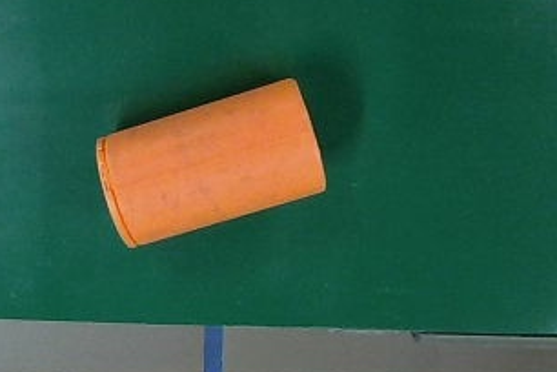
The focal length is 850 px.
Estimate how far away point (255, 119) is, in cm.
32.4
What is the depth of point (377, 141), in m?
0.348
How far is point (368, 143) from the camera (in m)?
0.349
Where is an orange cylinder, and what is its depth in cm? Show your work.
Location: (232, 157)
Opposite edges: (104, 195), (313, 133)
Span in pixels = √((313 − 104)² + (195 − 133)²) = 218 px
True span ≈ 8.3 cm
Distance = focal length × true span / span in pixels = 850 × 8.3 / 218 = 32.4 cm
